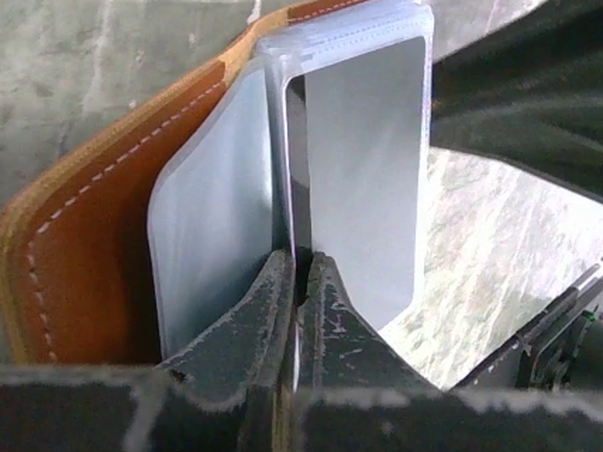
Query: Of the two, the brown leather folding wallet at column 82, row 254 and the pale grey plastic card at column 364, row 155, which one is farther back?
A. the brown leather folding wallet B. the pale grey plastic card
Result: B. the pale grey plastic card
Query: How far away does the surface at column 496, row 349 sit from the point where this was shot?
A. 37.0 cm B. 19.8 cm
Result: A. 37.0 cm
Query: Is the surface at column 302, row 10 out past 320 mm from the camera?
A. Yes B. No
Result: B. No
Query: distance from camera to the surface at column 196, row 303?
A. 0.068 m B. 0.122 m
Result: B. 0.122 m
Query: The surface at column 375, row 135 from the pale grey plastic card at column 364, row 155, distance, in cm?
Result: 0.6 cm
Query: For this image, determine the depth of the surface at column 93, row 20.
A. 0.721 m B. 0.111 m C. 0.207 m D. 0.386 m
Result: B. 0.111 m
